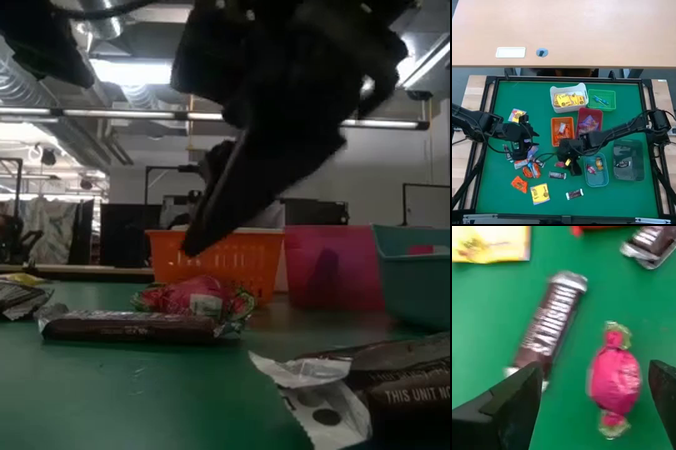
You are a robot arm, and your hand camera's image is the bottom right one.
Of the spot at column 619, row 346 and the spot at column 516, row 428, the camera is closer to the spot at column 516, row 428.
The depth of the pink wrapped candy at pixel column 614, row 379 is 12.7 centimetres.
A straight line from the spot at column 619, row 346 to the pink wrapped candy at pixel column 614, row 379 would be 2.1 centimetres long.
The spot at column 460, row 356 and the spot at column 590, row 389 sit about 10.9 centimetres from each other.
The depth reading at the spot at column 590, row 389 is 13.5 centimetres.
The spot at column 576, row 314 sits 16.6 centimetres from the camera.
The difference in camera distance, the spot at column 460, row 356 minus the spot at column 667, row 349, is 3.6 centimetres.
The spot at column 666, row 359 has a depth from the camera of 14.4 centimetres.
